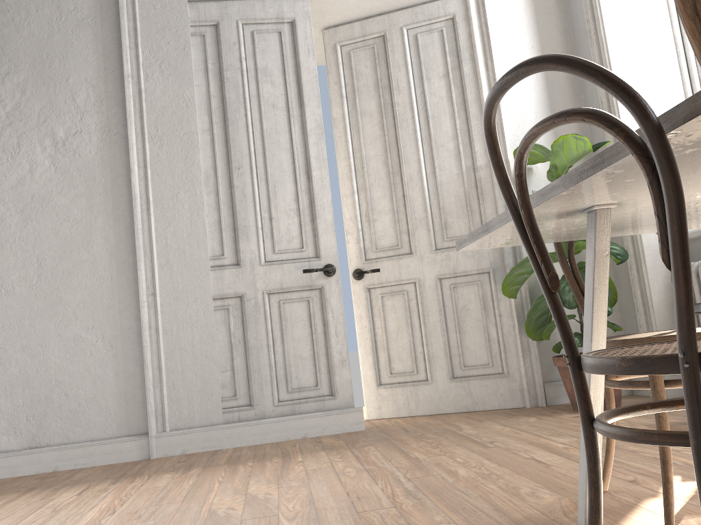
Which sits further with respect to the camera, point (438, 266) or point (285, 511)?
point (438, 266)

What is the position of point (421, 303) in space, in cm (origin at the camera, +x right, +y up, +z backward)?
(47, -24, -404)

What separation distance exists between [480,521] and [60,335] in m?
2.78

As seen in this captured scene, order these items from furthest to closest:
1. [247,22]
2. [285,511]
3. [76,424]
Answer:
[247,22]
[76,424]
[285,511]

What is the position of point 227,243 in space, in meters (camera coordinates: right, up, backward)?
(-0.76, 0.15, -3.75)

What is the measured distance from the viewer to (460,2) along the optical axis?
4.16 m

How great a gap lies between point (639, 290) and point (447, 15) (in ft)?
7.28

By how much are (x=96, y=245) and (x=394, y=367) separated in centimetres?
204

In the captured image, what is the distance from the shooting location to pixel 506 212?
1.40 metres

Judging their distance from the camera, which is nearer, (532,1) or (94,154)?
(94,154)

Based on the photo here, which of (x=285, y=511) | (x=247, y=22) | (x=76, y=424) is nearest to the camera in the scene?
(x=285, y=511)

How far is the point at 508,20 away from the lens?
415 cm

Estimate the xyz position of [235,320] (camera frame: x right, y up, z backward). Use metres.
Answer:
(-0.70, -0.32, -3.69)

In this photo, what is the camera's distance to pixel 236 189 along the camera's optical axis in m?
3.78

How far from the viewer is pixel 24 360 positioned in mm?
3475

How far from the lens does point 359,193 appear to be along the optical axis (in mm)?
4253

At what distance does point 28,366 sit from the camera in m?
3.47

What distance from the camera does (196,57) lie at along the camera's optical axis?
389 centimetres

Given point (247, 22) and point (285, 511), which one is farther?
point (247, 22)

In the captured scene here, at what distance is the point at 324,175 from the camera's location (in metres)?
3.87

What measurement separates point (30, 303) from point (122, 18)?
1835 mm

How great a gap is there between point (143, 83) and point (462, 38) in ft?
6.96

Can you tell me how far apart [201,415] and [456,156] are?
7.65 feet
